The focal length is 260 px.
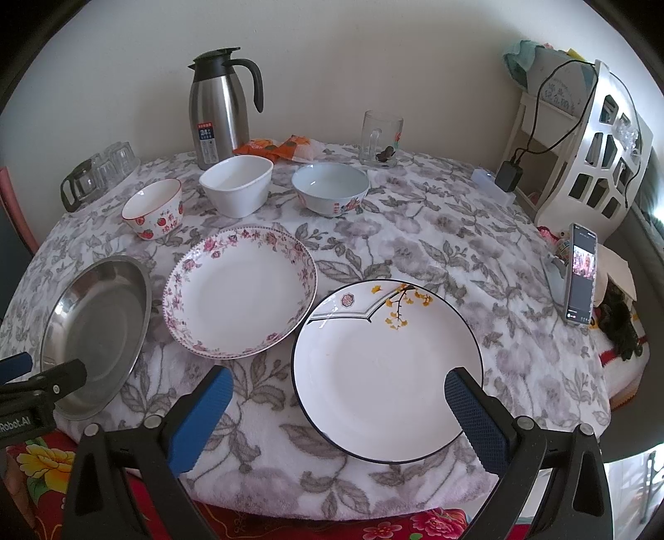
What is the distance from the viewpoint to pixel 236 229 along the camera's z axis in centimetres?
30.8

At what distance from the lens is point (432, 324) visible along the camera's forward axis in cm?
26.3

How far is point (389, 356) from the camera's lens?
0.808ft

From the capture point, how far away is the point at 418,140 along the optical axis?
577 mm

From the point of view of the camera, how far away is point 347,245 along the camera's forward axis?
340mm

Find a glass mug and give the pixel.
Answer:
(380,139)

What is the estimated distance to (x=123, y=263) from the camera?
263mm

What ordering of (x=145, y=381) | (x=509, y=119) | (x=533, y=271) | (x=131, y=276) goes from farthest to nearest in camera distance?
1. (x=509, y=119)
2. (x=533, y=271)
3. (x=131, y=276)
4. (x=145, y=381)

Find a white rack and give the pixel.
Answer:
(598, 141)

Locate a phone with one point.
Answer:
[581,278]

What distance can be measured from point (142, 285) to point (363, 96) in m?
0.618

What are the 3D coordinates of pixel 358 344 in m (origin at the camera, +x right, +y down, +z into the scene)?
(0.022, 0.053, 0.253)

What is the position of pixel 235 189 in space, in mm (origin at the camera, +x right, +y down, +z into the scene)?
(-138, -141, 309)

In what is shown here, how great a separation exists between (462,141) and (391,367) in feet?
2.201

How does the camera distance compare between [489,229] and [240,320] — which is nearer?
[240,320]

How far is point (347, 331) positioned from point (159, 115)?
2.505 feet

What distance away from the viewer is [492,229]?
0.396m

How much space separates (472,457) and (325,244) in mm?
311

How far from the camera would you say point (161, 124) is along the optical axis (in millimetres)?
475

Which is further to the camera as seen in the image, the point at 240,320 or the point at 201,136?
the point at 201,136
